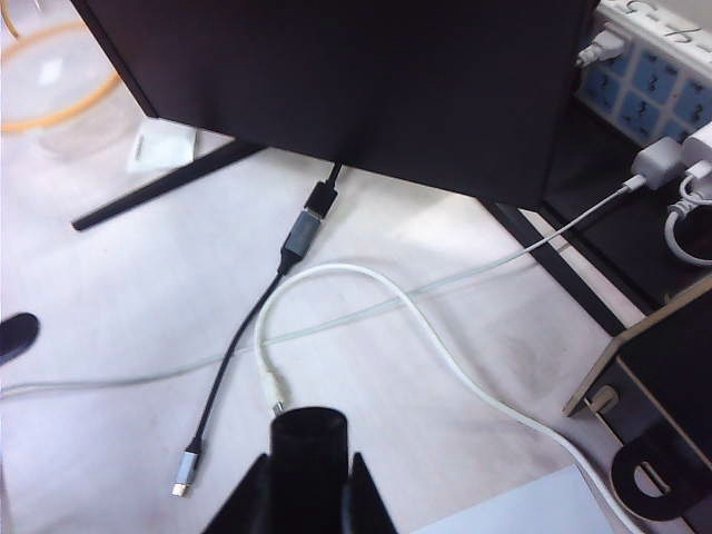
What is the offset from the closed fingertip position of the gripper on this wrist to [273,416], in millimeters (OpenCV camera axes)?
(-54, 70, 263)

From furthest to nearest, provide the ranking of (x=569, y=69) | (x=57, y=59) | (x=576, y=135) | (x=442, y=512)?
(x=57, y=59), (x=576, y=135), (x=442, y=512), (x=569, y=69)

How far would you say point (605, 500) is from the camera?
30.5 centimetres

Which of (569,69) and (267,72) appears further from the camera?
(267,72)

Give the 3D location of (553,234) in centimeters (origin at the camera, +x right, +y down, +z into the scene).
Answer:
(15.1, -2.5, 40.1)

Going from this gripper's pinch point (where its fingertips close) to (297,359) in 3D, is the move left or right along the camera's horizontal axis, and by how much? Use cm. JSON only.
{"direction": "left", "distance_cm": 4.0}

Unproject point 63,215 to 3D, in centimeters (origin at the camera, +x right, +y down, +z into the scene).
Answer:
(-28.8, -4.8, 49.1)

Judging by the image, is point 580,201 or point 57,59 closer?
point 580,201

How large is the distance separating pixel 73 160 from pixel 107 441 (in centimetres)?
30.9

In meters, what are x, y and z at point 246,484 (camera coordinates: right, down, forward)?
(-0.019, 0.037, 0.085)

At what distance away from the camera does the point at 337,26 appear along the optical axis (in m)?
0.293

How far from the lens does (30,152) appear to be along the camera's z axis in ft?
1.791

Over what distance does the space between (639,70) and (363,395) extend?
0.329m

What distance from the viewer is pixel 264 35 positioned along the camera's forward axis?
0.323m

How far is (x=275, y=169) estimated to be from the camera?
485 mm

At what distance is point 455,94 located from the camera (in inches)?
11.76

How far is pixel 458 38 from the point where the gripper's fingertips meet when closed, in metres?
0.238

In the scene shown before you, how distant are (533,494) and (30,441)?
1.166 ft

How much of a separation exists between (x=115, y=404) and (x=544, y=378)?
1.025ft

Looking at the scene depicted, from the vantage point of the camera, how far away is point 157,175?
19.60 inches

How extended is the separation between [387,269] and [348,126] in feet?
0.385

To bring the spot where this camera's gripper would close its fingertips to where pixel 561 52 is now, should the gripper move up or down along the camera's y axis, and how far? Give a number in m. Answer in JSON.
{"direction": "up", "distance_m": 0.141}

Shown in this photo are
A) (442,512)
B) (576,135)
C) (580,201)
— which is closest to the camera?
(442,512)

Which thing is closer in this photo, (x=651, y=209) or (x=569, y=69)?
(x=569, y=69)

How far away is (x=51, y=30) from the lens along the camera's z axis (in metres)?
0.543

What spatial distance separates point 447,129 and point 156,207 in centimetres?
29.6

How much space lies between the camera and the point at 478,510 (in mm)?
312
